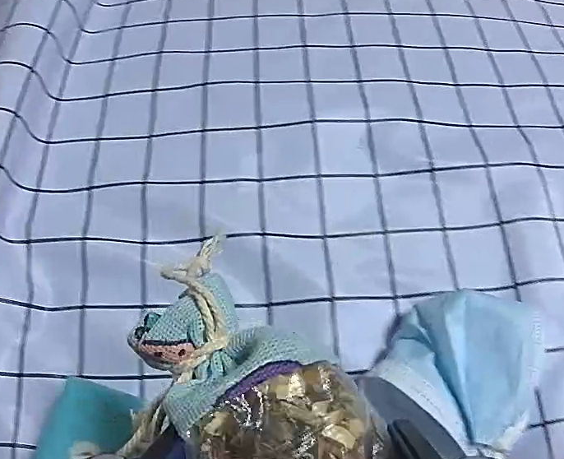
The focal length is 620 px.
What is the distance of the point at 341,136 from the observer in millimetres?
373

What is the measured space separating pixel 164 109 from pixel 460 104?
0.193 meters

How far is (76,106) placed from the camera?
1.293 feet

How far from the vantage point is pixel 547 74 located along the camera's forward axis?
41.0cm

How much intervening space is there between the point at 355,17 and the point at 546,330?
27.0 centimetres

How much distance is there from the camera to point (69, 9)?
16.51 inches

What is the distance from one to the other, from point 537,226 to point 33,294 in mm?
286

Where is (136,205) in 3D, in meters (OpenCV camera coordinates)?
(-0.084, -0.015, 0.350)

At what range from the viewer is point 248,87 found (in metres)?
0.400

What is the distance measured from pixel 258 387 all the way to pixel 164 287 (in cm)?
20.8

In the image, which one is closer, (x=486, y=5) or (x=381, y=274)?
(x=381, y=274)

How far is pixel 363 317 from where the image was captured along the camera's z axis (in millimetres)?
318

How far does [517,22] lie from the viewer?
44.8cm

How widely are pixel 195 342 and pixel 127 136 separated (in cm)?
26.5

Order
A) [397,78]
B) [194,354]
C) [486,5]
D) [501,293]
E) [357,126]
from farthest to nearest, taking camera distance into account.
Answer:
[486,5] → [397,78] → [357,126] → [501,293] → [194,354]

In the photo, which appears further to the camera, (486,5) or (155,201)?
(486,5)

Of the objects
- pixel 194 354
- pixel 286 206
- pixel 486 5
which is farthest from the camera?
pixel 486 5

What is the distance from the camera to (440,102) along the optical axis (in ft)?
1.284

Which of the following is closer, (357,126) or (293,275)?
(293,275)

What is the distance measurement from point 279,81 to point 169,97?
7.3 cm

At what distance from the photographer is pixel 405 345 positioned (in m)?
0.292

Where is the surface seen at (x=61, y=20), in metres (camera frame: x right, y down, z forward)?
(-0.159, -0.153, 0.409)

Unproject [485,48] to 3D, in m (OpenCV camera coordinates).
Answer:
(0.149, -0.136, 0.426)
